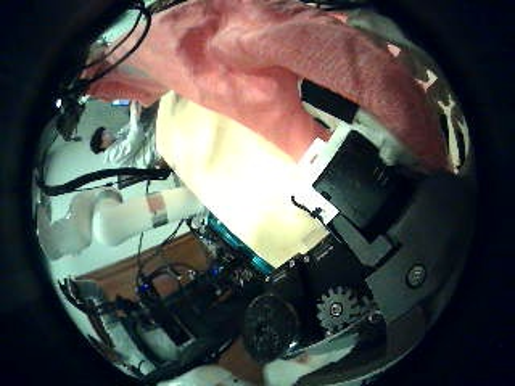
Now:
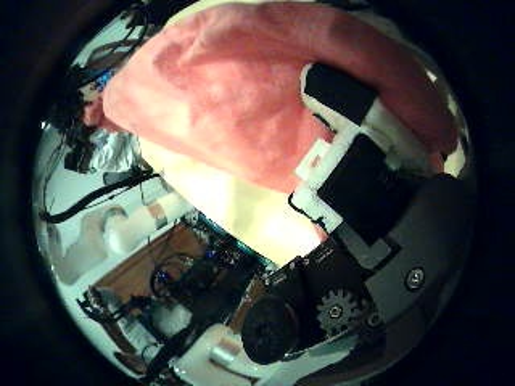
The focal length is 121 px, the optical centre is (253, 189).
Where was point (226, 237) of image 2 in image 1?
[238, 251]
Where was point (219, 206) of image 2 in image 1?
[237, 204]
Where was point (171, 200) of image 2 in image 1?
[177, 195]
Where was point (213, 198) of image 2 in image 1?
[230, 192]
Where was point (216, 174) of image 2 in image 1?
[239, 154]
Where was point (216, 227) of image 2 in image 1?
[227, 237]
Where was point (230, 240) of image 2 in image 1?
[243, 256]
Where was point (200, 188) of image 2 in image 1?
[214, 179]
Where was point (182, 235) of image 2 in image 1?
[190, 245]
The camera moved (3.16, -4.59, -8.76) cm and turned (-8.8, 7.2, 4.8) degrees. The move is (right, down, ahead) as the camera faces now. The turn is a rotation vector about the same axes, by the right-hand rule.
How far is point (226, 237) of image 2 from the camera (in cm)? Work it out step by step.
In image 1: (238, 251)
Lens distortion: small
Without the rotation = (238, 251) rotated by (8.8, -7.2, -4.8) degrees = (228, 232)
Disparity in y = 232 - 237 = -5 px, too small to triangulate
Depth: about 41.8 cm
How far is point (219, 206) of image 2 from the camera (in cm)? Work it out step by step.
In image 1: (237, 204)
Lens distortion: small
Without the rotation = (237, 204) rotated by (8.8, -7.2, -4.8) degrees = (222, 187)
Disparity in y = 187 - 206 = -19 px
Pixels from centre = 187 - 189 = -2 px
Depth = (focal length * move down - pixels from centre * move ahead) / disparity = (121 * (-4.59) - (-2) * (-8.76)) / (-19) = (-555.39 - 17.52) / (-19) = -572.91 / (-19) = 30.2 cm
